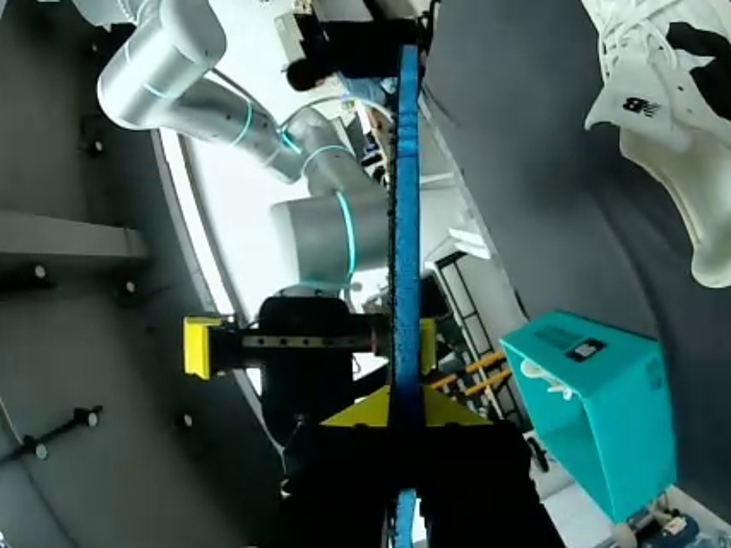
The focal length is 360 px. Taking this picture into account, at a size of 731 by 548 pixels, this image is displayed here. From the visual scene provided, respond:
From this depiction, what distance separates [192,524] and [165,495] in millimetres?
347

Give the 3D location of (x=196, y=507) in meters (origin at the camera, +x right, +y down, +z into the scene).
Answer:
(-1.482, 1.968, 2.339)

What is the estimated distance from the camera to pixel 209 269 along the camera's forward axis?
10.114 ft

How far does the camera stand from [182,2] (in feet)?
1.007

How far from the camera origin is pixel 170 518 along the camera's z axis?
1.990 metres

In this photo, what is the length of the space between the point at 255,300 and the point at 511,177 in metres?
3.066

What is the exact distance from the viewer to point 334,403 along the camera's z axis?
24.2 centimetres

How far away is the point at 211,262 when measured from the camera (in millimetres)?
3091

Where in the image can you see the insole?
[404, 209]

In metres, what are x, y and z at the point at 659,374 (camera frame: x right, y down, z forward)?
(0.398, 0.149, 0.363)

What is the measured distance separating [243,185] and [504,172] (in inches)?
121.11

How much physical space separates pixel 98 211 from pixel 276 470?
9.645 ft

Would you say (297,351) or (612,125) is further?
(612,125)

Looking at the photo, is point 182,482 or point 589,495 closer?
point 589,495

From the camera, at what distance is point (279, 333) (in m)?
0.241

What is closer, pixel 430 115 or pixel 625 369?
pixel 625 369

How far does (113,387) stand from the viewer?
220.4cm

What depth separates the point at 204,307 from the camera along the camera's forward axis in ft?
9.992
